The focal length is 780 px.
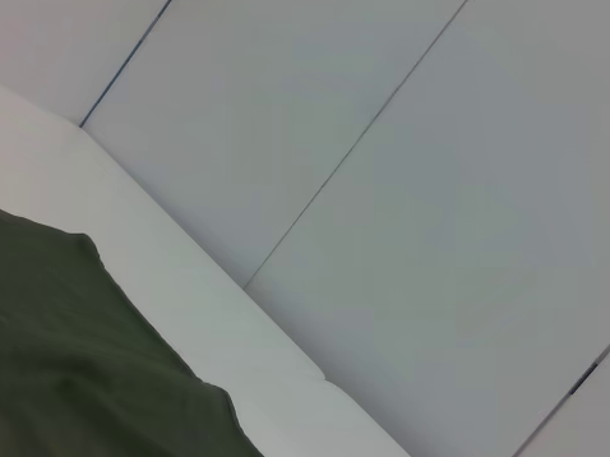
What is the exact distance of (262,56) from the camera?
3.589 ft

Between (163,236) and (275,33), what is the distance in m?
0.341

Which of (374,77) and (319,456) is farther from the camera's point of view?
(374,77)

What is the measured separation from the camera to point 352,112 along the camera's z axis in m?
1.018

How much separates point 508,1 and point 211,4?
429 mm

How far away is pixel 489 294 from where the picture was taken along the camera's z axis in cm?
89.0

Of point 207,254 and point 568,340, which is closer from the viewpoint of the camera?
point 568,340

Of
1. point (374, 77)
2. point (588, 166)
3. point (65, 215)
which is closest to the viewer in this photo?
point (65, 215)

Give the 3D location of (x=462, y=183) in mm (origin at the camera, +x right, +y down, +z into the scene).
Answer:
(187, -54, 934)

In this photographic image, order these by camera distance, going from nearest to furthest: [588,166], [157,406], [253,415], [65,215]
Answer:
[157,406]
[253,415]
[65,215]
[588,166]

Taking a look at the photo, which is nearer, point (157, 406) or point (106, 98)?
point (157, 406)

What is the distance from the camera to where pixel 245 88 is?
1.095 m

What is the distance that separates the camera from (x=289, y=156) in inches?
41.09

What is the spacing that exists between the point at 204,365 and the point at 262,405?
60mm

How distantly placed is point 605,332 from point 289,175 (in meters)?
0.435

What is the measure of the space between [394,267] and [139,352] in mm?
448

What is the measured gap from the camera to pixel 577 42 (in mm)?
914

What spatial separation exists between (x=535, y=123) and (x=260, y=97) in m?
0.372

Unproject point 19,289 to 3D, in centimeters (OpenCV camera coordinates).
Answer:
(-19.4, 4.1, 52.6)

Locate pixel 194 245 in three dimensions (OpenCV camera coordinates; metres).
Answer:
(-0.146, 0.023, 1.022)

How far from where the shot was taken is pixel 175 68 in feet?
3.783

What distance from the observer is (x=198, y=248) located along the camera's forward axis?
1019 mm

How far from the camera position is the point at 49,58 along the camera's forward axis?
1.093 meters
